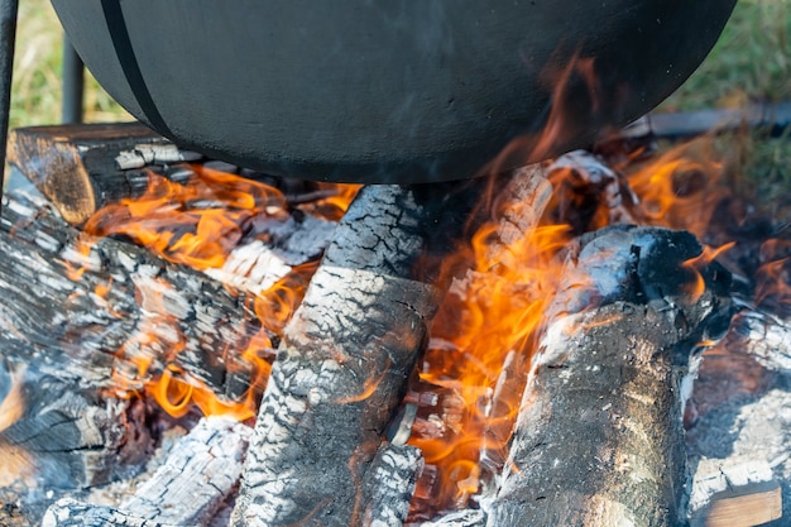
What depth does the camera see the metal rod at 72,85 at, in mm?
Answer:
1780 millimetres or so.
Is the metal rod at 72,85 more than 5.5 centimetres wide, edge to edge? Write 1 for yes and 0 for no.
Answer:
0
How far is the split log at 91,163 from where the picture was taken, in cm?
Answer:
Close to 147.3 centimetres.
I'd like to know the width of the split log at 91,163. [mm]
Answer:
I'd estimate 90 millimetres.
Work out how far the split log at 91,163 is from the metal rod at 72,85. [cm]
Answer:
33.9 centimetres or so.
